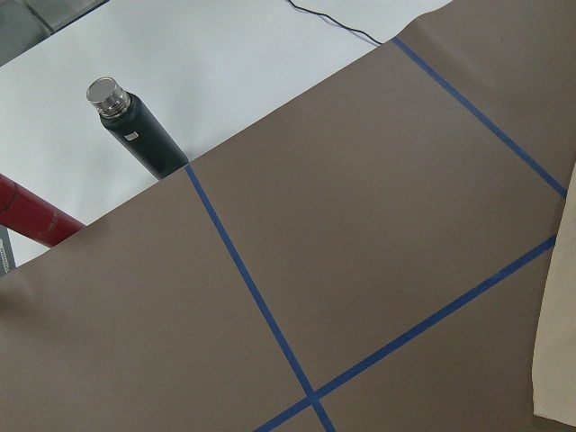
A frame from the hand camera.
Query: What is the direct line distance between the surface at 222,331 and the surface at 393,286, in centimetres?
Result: 22.8
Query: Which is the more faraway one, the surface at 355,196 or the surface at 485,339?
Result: surface at 355,196
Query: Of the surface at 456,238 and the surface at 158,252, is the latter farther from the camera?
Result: yes
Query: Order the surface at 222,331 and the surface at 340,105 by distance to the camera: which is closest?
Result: surface at 222,331
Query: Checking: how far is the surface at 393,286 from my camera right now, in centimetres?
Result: 52.6
